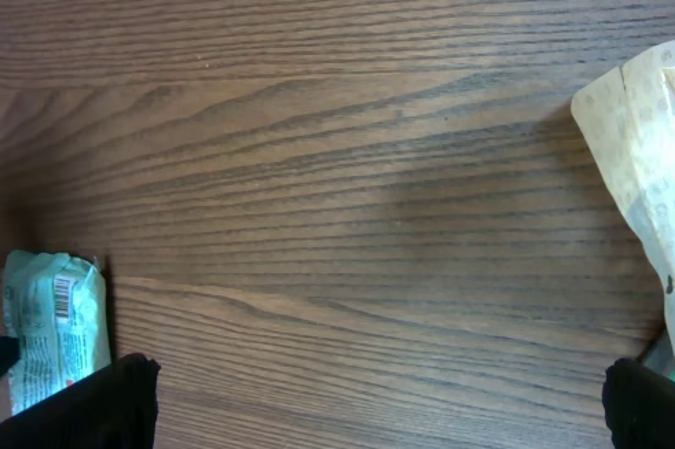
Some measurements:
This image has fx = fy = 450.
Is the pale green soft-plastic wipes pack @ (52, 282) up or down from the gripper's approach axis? down
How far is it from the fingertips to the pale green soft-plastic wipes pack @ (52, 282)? 27.9 cm
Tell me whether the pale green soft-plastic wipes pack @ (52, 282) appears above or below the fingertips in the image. above
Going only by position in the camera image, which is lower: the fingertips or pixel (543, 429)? pixel (543, 429)
